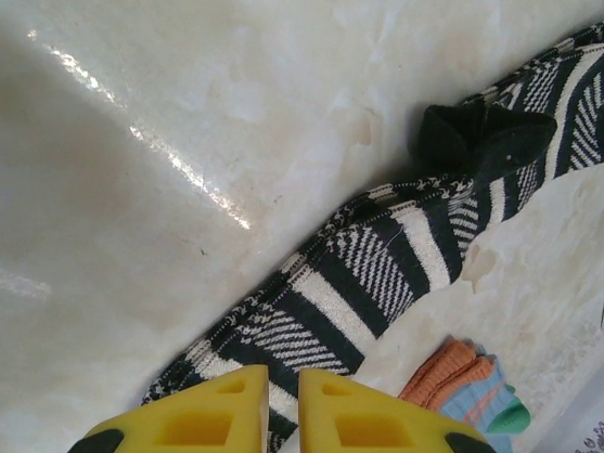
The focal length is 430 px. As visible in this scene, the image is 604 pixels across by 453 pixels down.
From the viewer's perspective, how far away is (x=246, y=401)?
0.073 metres

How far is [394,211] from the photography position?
0.163 m

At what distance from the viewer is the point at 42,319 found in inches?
4.55

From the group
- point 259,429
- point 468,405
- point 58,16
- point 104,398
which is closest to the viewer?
point 259,429

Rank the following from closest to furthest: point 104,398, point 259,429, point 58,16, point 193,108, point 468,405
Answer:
point 259,429 → point 58,16 → point 193,108 → point 104,398 → point 468,405

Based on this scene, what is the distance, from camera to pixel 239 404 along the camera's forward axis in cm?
7.2

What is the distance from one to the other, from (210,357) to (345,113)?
98 millimetres

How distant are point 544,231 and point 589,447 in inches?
23.84

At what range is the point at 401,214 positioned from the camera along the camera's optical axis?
0.537 feet

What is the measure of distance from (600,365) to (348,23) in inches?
29.81

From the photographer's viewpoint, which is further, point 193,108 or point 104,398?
point 104,398

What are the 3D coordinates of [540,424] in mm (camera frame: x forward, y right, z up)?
(620, 343, -284)

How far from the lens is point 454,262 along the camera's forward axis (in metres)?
0.203

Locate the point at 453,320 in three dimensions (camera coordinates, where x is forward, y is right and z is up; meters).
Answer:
(0.279, 0.098, -0.061)

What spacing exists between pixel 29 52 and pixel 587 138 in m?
0.254

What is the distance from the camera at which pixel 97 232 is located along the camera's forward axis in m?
0.114

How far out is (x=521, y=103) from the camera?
190 mm

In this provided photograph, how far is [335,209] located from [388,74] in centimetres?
5.2

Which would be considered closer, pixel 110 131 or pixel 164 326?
pixel 110 131

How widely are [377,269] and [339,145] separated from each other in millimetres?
55

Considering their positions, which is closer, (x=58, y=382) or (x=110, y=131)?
(x=110, y=131)

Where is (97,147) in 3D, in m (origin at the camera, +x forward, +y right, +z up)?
(0.105, -0.052, 0.020)

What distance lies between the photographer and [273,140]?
0.446ft
